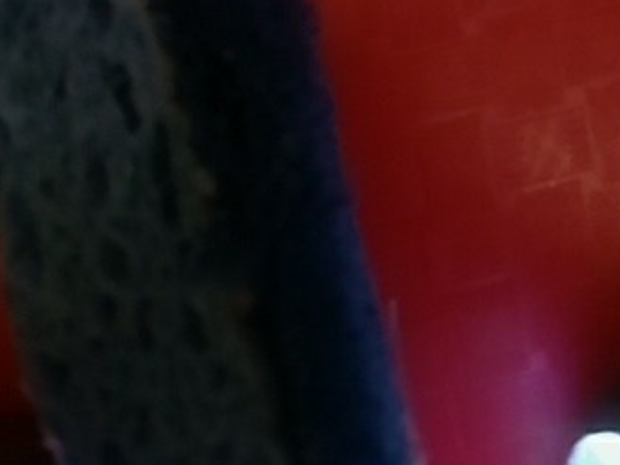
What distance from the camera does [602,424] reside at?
76 mm

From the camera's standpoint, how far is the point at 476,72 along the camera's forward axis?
0.226 ft

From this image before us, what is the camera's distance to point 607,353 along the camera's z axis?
74 mm

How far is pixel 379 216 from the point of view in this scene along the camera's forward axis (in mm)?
73

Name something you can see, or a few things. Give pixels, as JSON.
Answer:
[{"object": "blue sponge", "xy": [180, 274]}]

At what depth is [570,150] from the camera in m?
0.070

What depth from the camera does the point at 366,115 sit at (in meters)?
0.070

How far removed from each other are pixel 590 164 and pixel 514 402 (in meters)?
0.031

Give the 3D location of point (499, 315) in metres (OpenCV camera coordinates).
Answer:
(0.023, 0.010, 0.074)

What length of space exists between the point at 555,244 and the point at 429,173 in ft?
0.058

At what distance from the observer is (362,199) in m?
0.072

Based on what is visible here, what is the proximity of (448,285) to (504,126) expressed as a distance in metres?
0.020

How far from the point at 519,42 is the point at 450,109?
0.036ft

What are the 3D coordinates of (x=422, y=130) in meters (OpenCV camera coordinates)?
(0.013, -0.012, 0.071)

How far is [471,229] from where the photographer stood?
0.072m
